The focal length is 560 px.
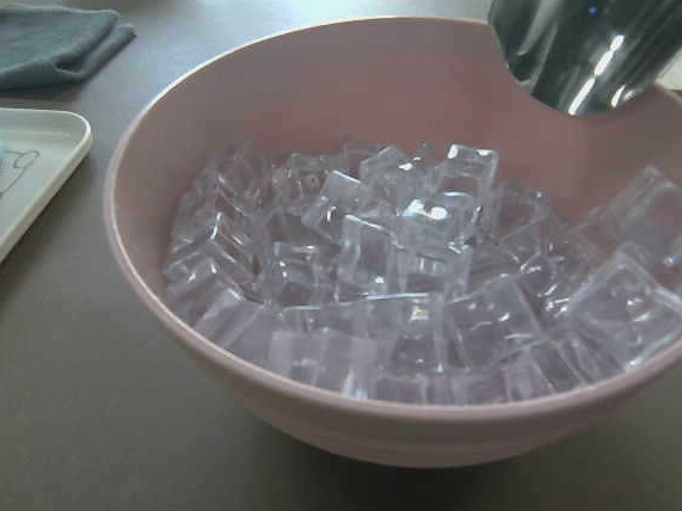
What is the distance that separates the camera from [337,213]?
0.719ft

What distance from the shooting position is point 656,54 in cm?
20.1

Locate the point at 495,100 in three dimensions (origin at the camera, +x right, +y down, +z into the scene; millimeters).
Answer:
(69, -70, 249)

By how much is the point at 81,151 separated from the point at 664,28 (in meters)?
0.309

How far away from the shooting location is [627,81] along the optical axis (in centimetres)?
21.2

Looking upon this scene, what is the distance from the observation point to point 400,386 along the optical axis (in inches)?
5.79

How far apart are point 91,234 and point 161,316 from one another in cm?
18.9

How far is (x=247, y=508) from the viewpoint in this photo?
20.0cm

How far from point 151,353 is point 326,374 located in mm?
128

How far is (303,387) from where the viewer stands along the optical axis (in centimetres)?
12.2

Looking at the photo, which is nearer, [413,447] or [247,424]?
[413,447]

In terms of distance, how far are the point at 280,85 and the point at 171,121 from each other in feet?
0.191

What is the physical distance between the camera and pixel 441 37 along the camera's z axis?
0.247m

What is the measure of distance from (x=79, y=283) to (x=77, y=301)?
12mm

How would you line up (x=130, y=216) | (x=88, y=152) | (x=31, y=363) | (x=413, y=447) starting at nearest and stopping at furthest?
(x=413, y=447)
(x=130, y=216)
(x=31, y=363)
(x=88, y=152)

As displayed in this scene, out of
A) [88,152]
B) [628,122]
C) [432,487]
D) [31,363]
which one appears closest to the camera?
[432,487]

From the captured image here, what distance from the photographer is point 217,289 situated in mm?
175

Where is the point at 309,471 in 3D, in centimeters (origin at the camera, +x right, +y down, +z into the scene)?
(-1.2, 8.1, 20.9)

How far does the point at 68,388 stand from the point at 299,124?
0.152 meters

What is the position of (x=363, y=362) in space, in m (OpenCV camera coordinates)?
(0.006, 0.029, 0.151)

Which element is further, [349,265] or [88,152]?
[88,152]

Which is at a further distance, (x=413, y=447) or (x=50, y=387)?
(x=50, y=387)

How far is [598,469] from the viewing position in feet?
0.678
